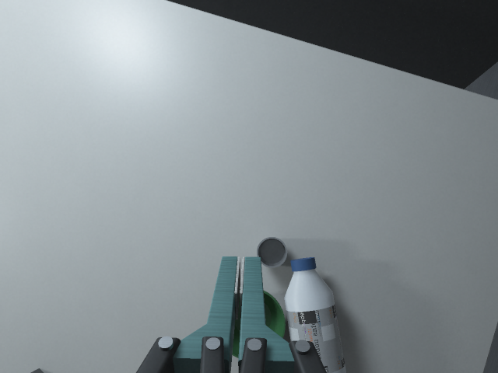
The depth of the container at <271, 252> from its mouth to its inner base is 32 mm.
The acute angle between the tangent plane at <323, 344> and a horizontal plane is 13 degrees.
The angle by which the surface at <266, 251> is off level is 0 degrees.
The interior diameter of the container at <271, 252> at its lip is 34 mm.
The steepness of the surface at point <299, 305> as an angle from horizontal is 28 degrees.
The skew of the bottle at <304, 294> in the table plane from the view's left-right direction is 82 degrees.
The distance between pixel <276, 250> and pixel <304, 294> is 78 mm.
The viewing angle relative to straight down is 9 degrees.
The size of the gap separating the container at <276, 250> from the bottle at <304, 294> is 6 mm.
